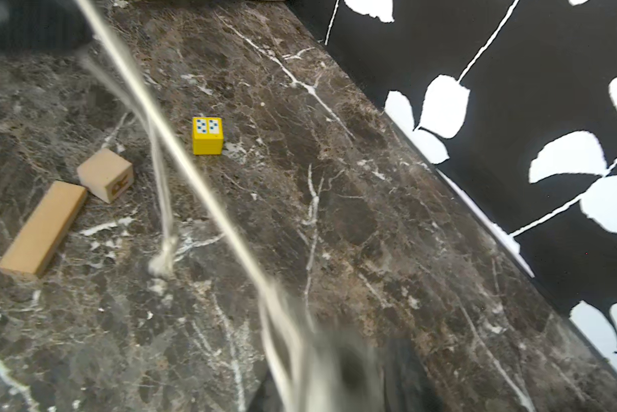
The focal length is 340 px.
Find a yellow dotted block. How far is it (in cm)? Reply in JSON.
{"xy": [208, 134], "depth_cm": 36.6}
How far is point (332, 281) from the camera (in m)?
0.355
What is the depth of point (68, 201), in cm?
29.2
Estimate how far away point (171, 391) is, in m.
0.258
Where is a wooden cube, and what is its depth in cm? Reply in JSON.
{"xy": [105, 174], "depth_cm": 30.2}
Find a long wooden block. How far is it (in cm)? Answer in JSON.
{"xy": [42, 229], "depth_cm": 27.4}
